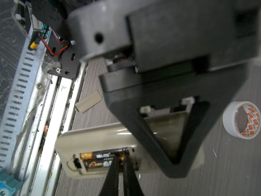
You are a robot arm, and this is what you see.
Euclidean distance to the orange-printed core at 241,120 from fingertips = 40.5 cm
